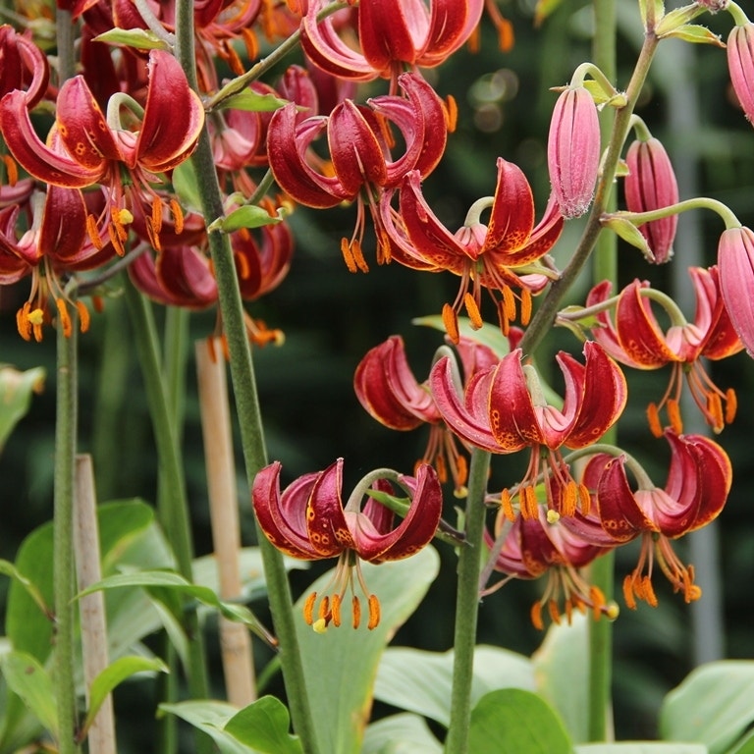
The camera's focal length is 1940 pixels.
Operator: How wide should I open the fingers to get around the bamboo stake at [225, 517], in centimeters?
Robot: 0.8 cm
Operator: How wide is the red lily flower at [358, 154], so I know how far to open the claw?
[A] 4.1 cm
[B] 2.3 cm
Robot: A
Operator: is the martagon lily flower at [532, 418] thinner than 8.2 cm across
[A] No
[B] Yes
Robot: B
Operator: Could you tell me how far apart the martagon lily flower at [532, 418] and the red lily flower at [358, 154] really are?
[A] 7.2 cm
[B] 3.6 cm
Robot: A
